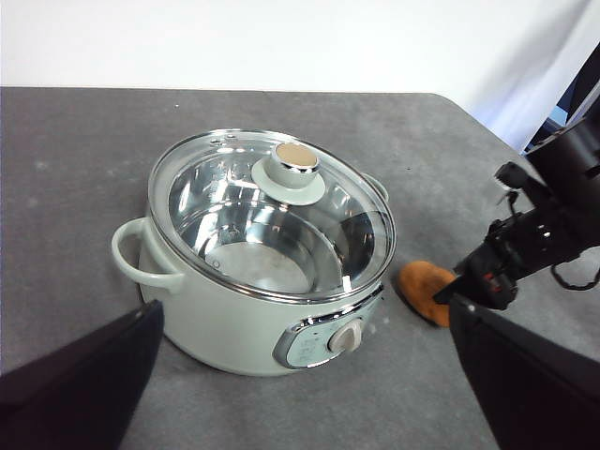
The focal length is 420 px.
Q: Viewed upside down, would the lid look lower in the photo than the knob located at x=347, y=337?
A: Yes.
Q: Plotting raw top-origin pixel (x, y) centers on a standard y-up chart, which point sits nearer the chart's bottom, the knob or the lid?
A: The lid.
